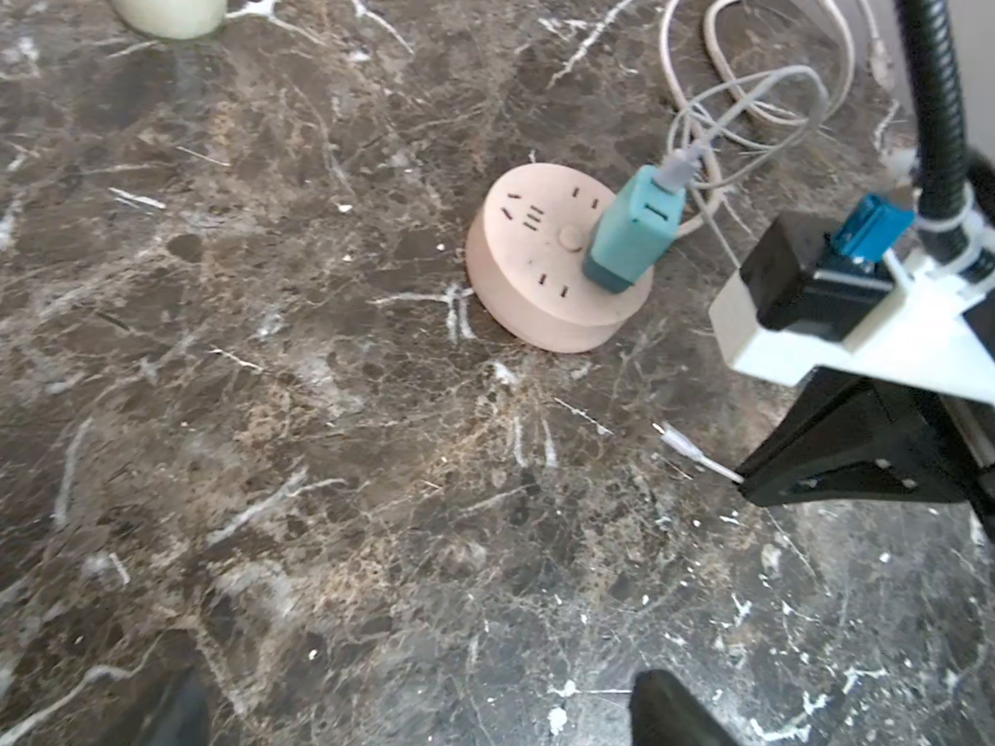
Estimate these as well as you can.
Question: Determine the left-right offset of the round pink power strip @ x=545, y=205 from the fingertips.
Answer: right: 0.072 meters

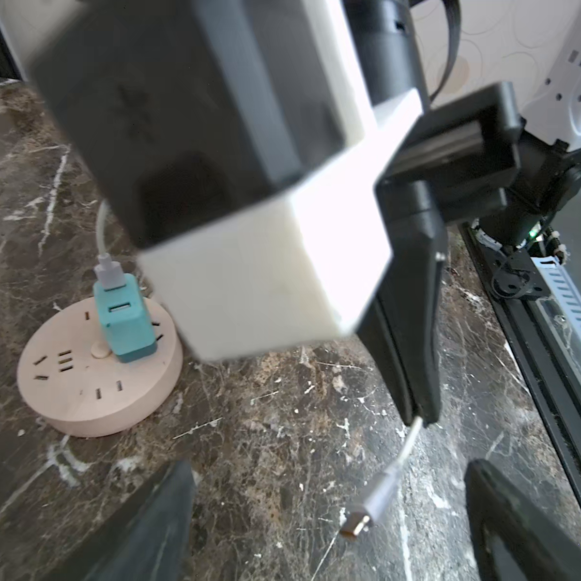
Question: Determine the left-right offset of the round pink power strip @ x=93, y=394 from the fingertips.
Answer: left: 0.158 meters

